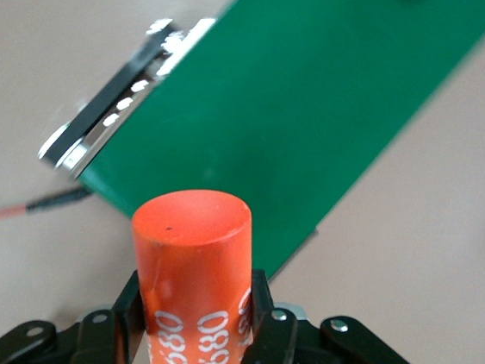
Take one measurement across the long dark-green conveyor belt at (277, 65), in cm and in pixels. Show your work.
Real size ≈ 14.4 cm
Edge pixels: (220, 15), (379, 153)
Apparent size = √((379 - 220)² + (153 - 15)²) = 211 px
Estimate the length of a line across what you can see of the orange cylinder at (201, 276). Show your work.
Real size ≈ 4.3 cm
Edge pixels: (139, 279), (252, 275)
Apparent size = √((252 - 139)² + (279 - 275)²) = 113 px
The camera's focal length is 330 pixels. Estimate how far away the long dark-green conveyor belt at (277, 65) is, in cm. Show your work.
Distance = focal length · real size / apparent size = 330 · 14.4 / 211 = 22.5 cm
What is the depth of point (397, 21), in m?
0.22
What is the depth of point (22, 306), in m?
0.29
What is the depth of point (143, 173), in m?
0.22
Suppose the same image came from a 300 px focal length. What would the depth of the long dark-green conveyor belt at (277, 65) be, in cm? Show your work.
Distance = focal length · real size / apparent size = 300 · 14.4 / 211 = 20.5 cm
